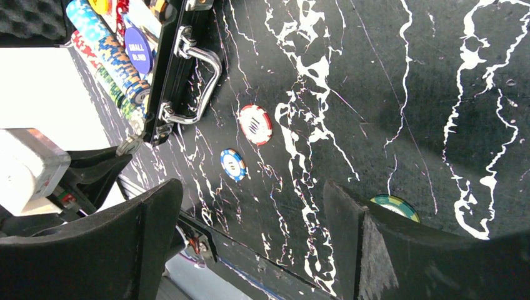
How far is the fingertip position from the red-and-white chip?
12 cm

